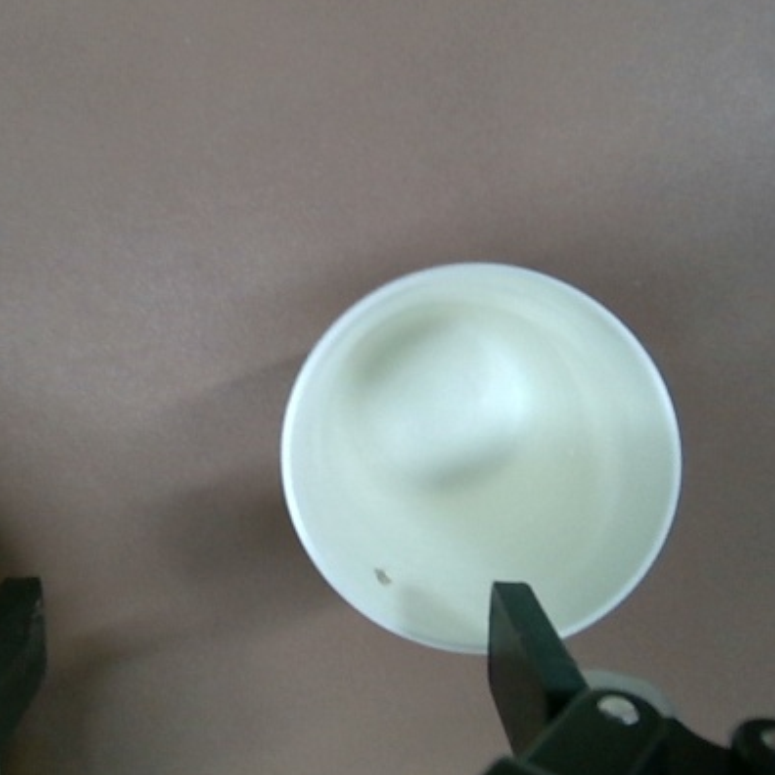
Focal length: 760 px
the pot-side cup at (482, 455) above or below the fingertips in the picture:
above
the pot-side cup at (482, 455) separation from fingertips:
8.6 centimetres
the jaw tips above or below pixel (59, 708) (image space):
above
